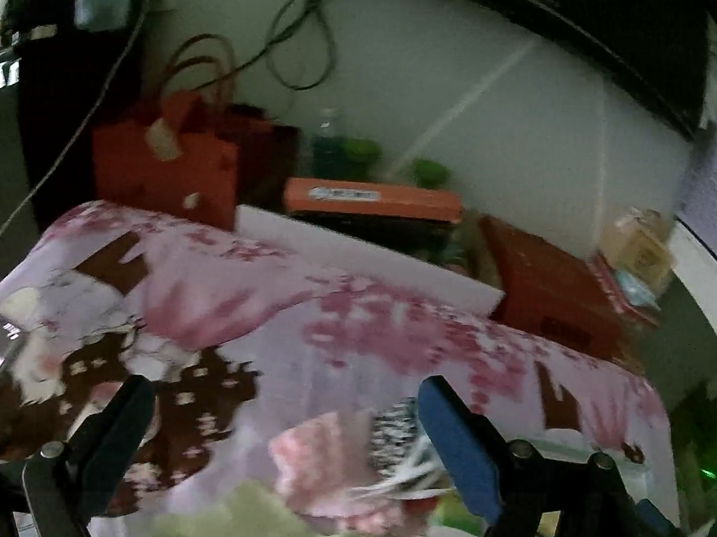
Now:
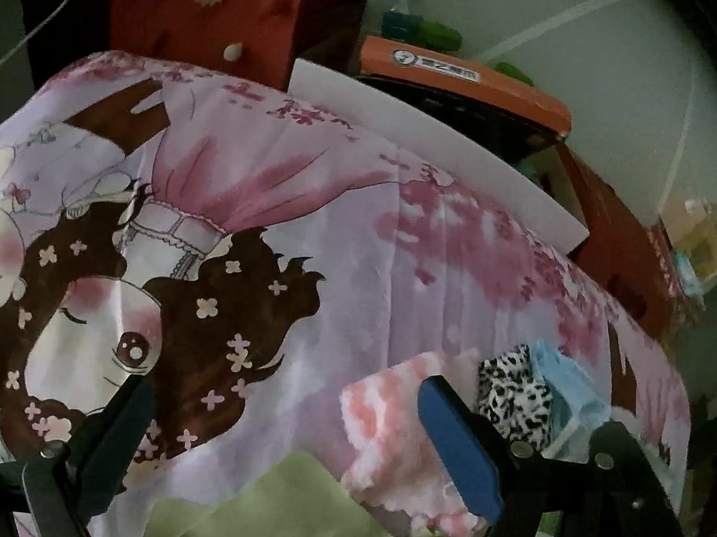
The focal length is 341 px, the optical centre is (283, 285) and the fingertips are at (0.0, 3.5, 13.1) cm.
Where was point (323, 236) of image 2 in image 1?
[261, 346]
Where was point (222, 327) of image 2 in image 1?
[196, 409]
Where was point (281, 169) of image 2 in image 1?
[231, 301]
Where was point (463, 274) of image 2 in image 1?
[371, 357]
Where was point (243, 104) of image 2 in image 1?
[201, 250]
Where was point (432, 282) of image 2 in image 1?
[344, 366]
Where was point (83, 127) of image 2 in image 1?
[89, 274]
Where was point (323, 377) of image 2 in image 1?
[262, 436]
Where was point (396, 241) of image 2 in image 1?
[315, 343]
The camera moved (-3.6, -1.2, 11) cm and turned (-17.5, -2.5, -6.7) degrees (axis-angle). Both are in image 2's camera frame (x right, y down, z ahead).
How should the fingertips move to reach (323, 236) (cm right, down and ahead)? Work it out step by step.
In image 1: (261, 346)
Lens distortion: small
Without the rotation = (261, 346) rotated by (17.5, 2.5, 6.7) degrees = (275, 239)
Disparity in x = 275 - 323 = -48 px
Pixels from centre = 275 - 283 = -8 px
Depth = (focal length * move right - pixels from centre * move ahead) / disparity = (341 * (-3.6) - (-8) * 11) / (-48) = (-1227.6 - (-88)) / (-48) = -1139.6 / (-48) = 23.7 cm
Right of the camera = (x - centre x) * depth / focal length = (323 - 283) * 23.7 / 341 = 2.8 cm
Down from the camera = (y - centre y) * depth / focal length = (236 - 285) * 23.7 / 341 = -3.4 cm
From the fingertips = (right, down, depth) - fingertips = (2.8, -3.4, 23.7) - (0.0, 3.5, 13.1) = (2.8, -6.9, 10.6) cm
Between the fingers? no
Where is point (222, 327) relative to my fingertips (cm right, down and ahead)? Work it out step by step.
In image 1: (196, 409)
Lens distortion: too large to triangulate
Depth: about 18.1 cm
Right of the camera = (x - centre x) * depth / focal length = (222 - 283) * 18.1 / 341 = -3.2 cm
Down from the camera = (y - centre y) * depth / focal length = (327 - 285) * 18.1 / 341 = 2.2 cm
From the fingertips = (right, down, depth) - fingertips = (-3.2, 2.2, 18.1) - (0.0, 3.5, 13.1) = (-3.2, -1.3, 5.0) cm
Between the fingers? no
